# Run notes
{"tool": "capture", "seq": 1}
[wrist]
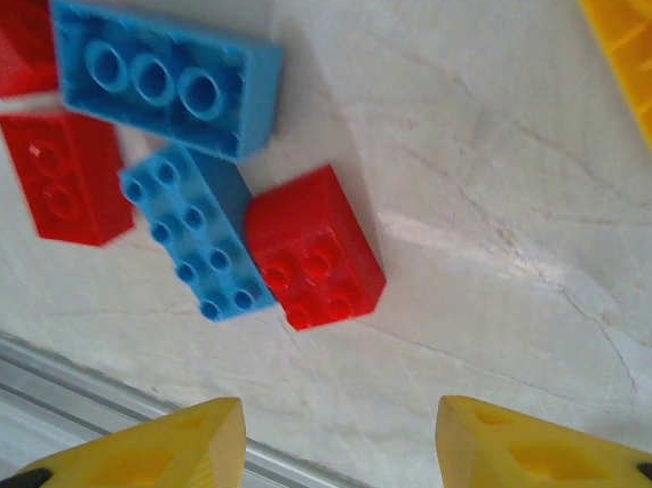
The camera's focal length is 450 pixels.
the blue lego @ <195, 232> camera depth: 14.8 cm
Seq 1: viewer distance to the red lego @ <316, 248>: 13.8 cm
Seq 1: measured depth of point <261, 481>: 24.0 cm
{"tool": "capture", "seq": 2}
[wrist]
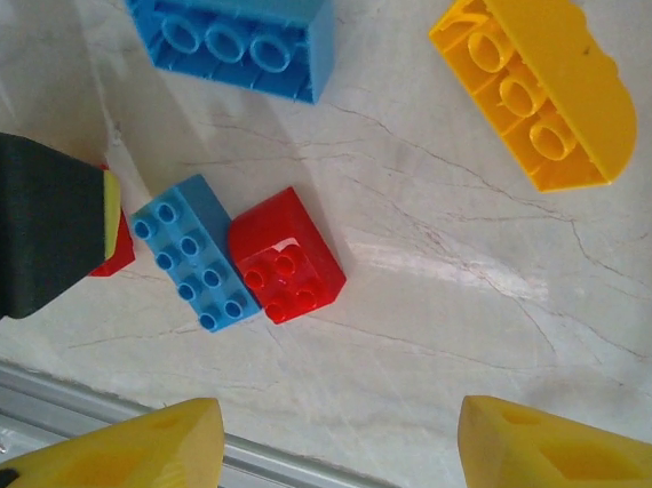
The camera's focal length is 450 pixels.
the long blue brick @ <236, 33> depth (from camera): 13.7 cm
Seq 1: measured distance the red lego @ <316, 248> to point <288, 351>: 6.9 cm
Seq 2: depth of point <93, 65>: 19.2 cm
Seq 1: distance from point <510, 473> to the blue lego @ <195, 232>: 11.7 cm
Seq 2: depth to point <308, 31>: 13.2 cm
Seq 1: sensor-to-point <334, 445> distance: 20.7 cm
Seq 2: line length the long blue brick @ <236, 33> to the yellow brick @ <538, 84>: 8.9 cm
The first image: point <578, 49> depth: 11.1 cm
